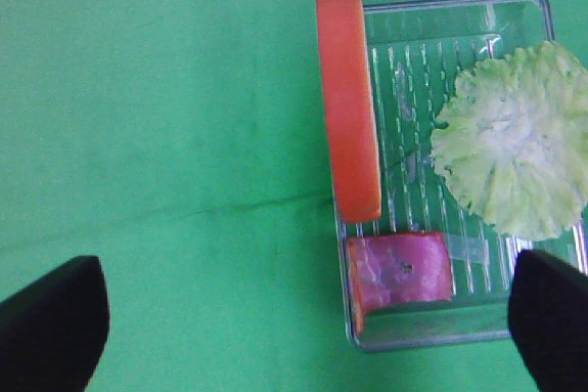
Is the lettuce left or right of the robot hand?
right
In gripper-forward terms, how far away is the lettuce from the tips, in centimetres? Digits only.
18.4
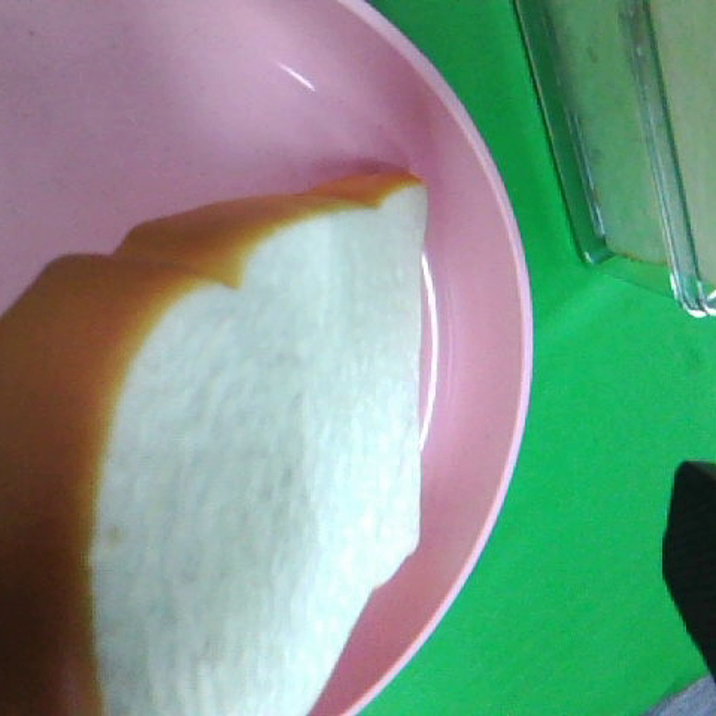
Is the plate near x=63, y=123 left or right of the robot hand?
left
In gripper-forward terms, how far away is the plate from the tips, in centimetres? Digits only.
6.0
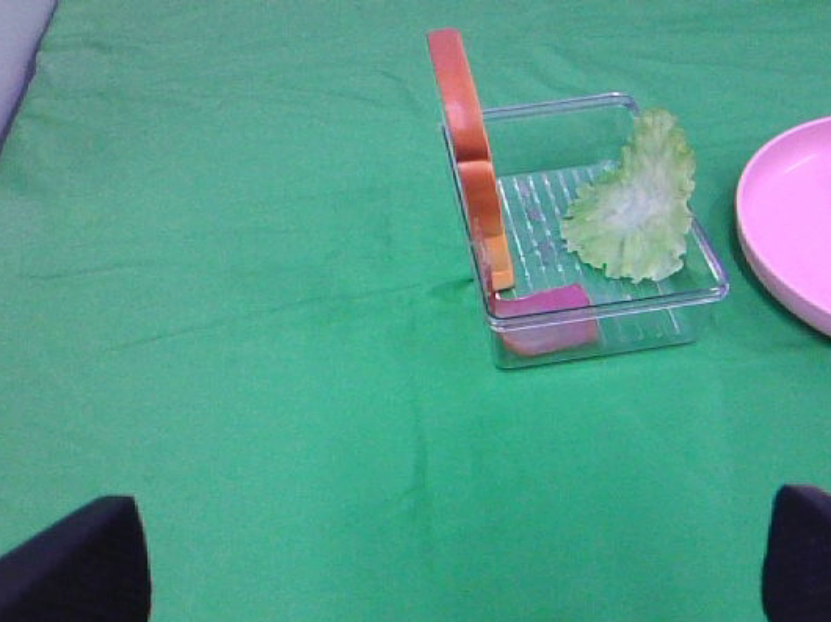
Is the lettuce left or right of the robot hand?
right
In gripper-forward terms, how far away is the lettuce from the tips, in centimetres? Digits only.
39.3
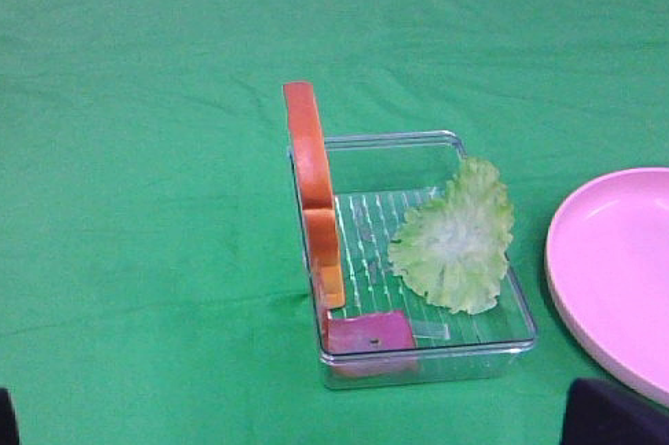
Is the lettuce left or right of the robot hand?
right
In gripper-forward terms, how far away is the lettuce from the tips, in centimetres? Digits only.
36.2
